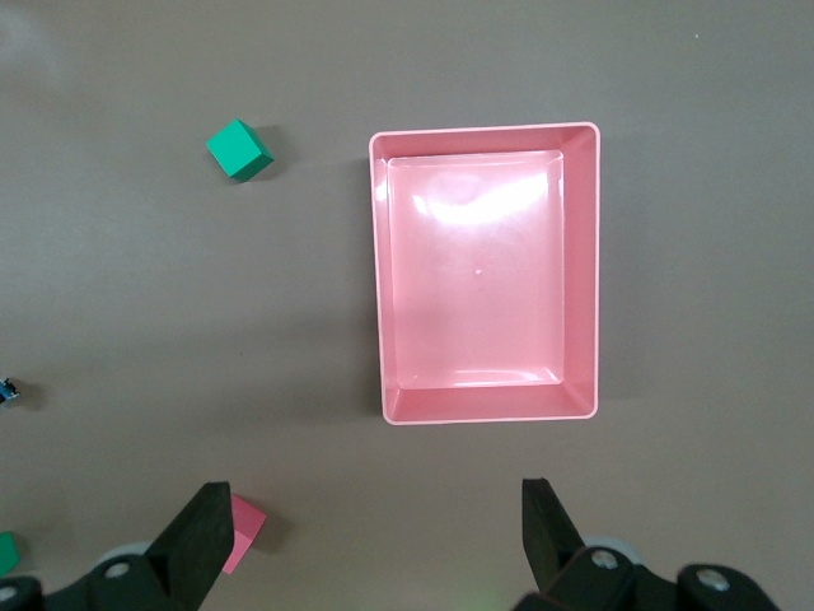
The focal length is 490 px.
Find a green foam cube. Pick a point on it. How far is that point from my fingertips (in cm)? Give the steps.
Where the fingertips would meet: at (377, 486), depth ≈ 16.4 cm
Green foam cube: at (238, 149), depth ≈ 57.0 cm
Forward = object depth - fingertip depth = 57.0 - 16.4 = 40.6 cm
Right of the fingertips ≈ -18.8 cm
Down from the fingertips ≈ -24.3 cm
Straight-line distance = sqrt(forward^2 + right^2 + down^2) = sqrt(40.6^2 + (-18.8)^2 + (-24.3)^2) = 50.9 cm
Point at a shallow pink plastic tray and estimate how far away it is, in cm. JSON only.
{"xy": [487, 213], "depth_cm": 61.8}
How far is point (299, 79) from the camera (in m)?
0.604
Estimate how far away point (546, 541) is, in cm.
12.1
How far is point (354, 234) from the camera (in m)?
0.630
